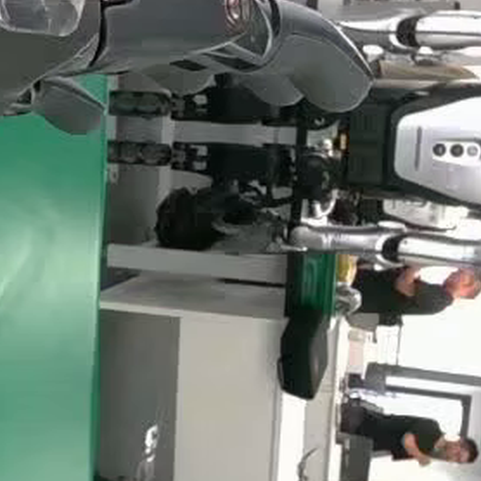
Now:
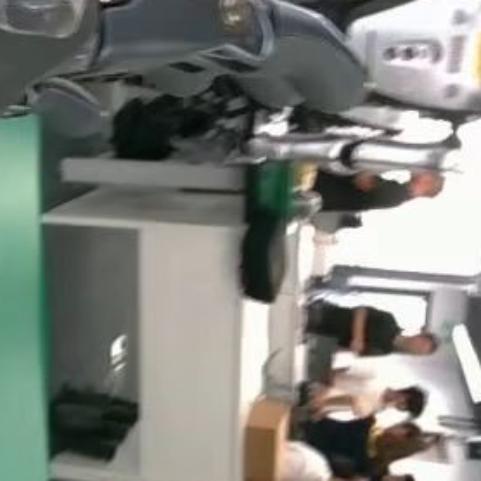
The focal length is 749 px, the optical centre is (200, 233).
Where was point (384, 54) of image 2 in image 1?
[432, 150]
